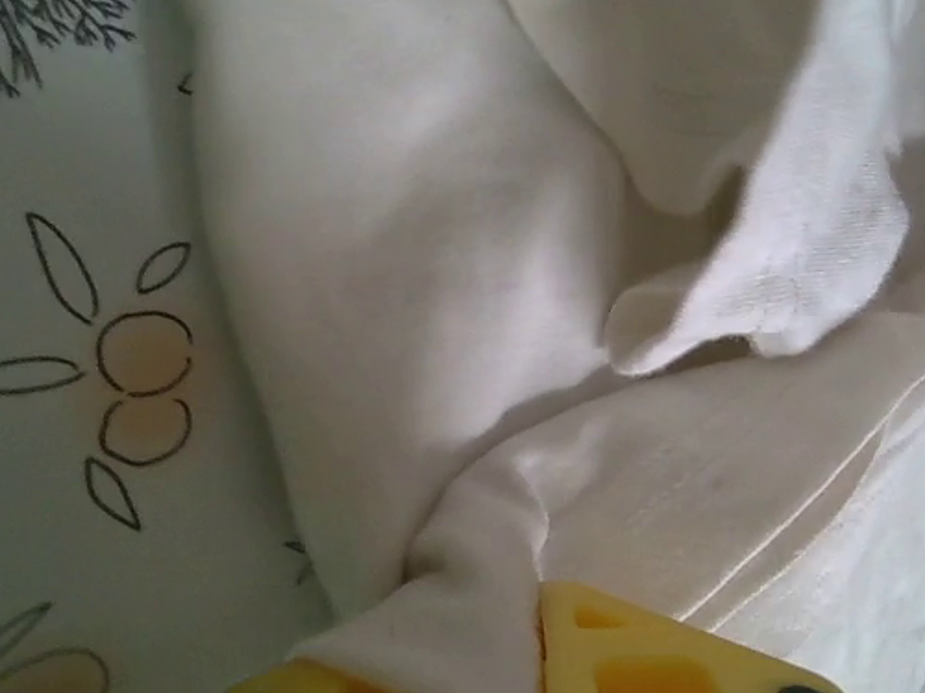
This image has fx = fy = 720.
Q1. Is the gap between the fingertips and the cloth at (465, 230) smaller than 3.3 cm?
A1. No

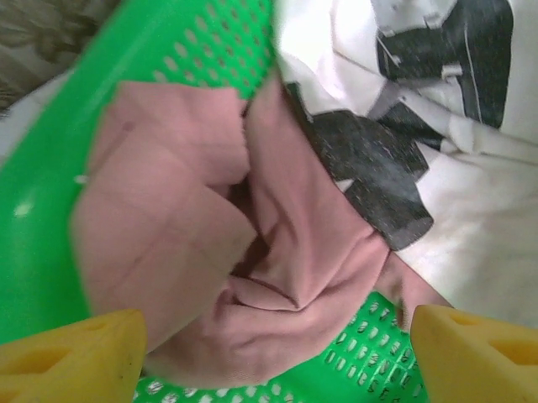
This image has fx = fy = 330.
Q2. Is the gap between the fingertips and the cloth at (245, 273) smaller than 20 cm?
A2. Yes

